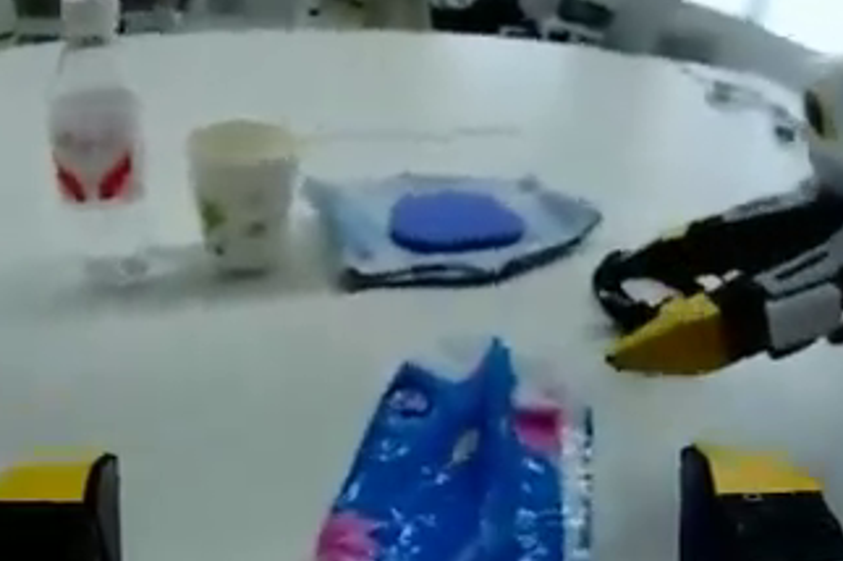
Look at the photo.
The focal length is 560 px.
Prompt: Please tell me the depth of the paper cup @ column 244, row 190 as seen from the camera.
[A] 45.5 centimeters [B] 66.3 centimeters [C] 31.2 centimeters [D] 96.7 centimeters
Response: [C] 31.2 centimeters

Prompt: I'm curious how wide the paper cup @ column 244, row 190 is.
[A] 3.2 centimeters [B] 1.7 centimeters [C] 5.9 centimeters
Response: [C] 5.9 centimeters

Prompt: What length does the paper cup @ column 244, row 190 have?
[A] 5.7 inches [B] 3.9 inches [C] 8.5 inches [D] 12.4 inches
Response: [B] 3.9 inches

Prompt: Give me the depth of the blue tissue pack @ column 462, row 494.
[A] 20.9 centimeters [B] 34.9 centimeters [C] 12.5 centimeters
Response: [A] 20.9 centimeters

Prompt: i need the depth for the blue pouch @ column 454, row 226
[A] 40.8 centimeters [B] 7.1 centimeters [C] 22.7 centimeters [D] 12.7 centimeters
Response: [A] 40.8 centimeters

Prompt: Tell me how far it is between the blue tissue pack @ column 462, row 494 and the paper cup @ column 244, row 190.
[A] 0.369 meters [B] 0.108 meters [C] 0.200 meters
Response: [C] 0.200 meters

